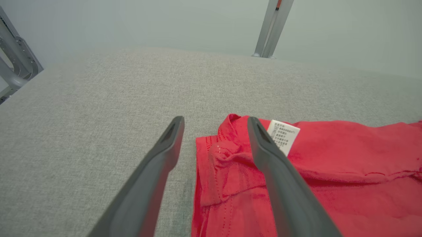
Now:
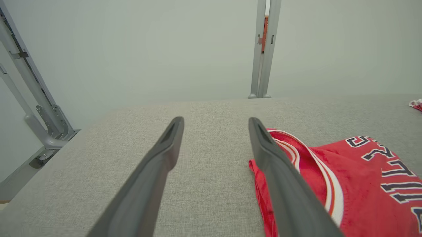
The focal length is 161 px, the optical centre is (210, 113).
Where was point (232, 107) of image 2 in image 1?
[239, 64]
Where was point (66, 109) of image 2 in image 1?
[33, 43]
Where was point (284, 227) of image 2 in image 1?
on the gripper
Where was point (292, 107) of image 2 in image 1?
[310, 74]
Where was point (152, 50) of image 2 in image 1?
out of view
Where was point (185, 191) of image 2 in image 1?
[175, 167]
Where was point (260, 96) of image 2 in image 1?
[266, 57]
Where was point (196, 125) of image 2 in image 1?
[193, 80]
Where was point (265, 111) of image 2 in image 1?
[279, 74]
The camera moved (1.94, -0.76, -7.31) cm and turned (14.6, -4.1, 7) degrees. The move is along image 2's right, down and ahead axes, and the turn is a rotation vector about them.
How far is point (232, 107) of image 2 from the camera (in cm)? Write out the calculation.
Match in image 1: (239, 64)
Lens distortion: small
Without the rotation = (239, 64) rotated by (-14.6, 4.1, -7) degrees = (246, 102)
Parallax in x = 246 - 232 = 14 px
Pixels from centre = 246 - 210 = 36 px
Depth = (focal length * move right - pixels from centre * move ahead) / parallax = (161 * 1.94 - 36 * (-7.31)) / 14 = (312.34 - (-263.16)) / 14 = 575.5 / 14 = 41.1 cm
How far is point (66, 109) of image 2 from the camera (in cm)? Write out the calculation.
Match in image 1: (33, 43)
Lens distortion: too large to triangulate
Depth ≈ 81.0 cm
